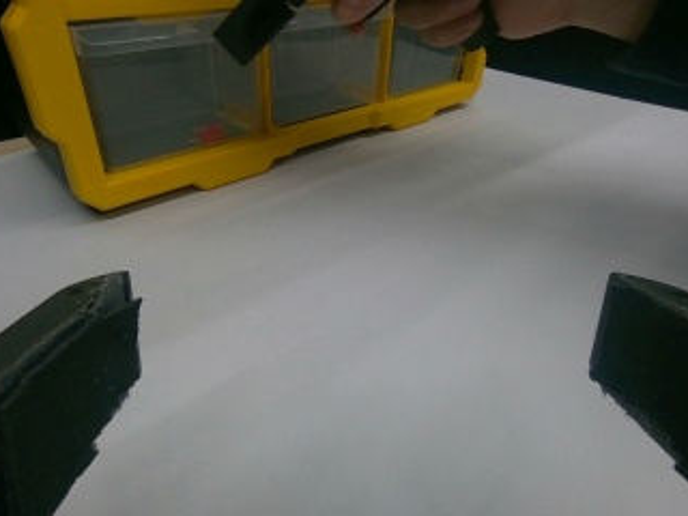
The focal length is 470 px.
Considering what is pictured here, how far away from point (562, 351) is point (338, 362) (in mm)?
100

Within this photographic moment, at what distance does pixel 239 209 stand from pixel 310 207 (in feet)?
0.149

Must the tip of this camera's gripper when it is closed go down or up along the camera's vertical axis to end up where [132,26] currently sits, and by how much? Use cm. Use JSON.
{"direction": "up", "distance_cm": 13.0}

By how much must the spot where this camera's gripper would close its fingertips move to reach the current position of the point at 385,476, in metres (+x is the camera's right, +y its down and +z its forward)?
(0.010, 0.067, 0.045)

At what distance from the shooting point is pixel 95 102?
0.800 feet

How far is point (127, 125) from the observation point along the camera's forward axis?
264 millimetres

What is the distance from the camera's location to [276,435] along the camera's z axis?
0.553ft

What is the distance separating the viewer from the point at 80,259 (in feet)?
0.805

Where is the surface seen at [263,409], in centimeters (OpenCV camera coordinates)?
(-3.1, 5.8, 17.7)

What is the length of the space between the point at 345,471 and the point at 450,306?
102 millimetres

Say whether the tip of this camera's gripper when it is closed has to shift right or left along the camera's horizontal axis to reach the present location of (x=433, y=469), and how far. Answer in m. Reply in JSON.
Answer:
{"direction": "right", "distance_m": 0.026}

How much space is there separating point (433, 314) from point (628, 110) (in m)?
0.407

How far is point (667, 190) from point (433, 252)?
0.675ft

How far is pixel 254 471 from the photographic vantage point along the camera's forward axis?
0.157m

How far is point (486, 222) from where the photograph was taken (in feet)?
0.978

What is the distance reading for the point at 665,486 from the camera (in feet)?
0.533

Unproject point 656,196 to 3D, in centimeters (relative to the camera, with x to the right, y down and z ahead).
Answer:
(22.1, -4.3, 33.9)

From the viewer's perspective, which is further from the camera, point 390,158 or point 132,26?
point 390,158

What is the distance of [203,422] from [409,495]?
0.255ft

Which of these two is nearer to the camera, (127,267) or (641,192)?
(127,267)

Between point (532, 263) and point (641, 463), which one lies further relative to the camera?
point (532, 263)

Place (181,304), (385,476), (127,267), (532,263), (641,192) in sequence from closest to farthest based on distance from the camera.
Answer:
(385,476), (181,304), (127,267), (532,263), (641,192)

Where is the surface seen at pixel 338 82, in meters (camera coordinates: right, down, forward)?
(-0.005, -0.139, 0.369)

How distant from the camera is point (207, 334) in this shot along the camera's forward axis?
0.679ft

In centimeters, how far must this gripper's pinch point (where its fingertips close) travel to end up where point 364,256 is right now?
14.8

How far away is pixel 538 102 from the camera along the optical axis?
0.507 meters

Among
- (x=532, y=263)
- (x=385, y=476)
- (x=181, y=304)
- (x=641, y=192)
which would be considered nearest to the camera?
(x=385, y=476)
